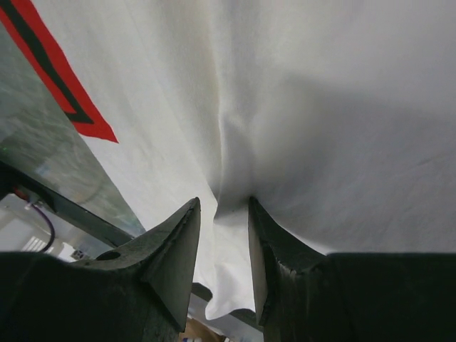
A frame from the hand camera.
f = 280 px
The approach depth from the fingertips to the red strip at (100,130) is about 46 mm.
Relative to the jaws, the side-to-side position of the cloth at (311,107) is 32 mm to the right.
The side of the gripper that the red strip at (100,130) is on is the left.
